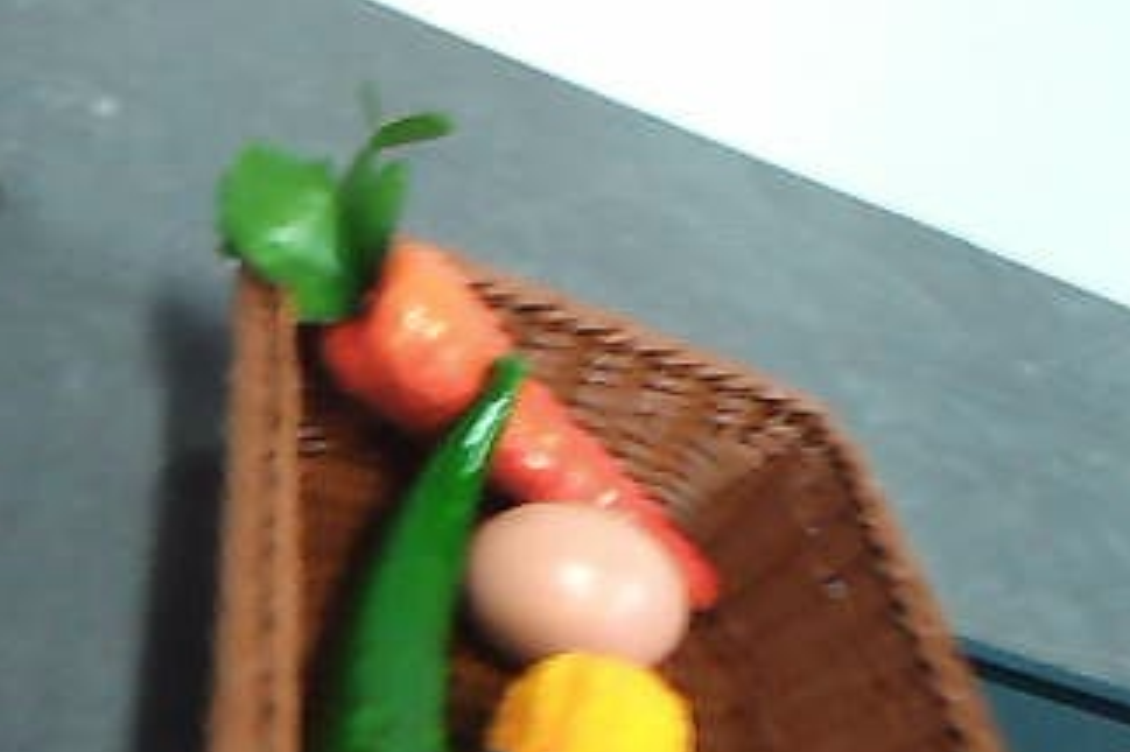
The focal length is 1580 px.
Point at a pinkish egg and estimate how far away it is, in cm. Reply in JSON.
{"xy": [565, 575], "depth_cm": 39.1}
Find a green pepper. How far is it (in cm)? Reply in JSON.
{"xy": [379, 729], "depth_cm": 32.5}
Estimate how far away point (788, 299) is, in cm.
73.1
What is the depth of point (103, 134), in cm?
55.6
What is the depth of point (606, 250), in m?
0.680
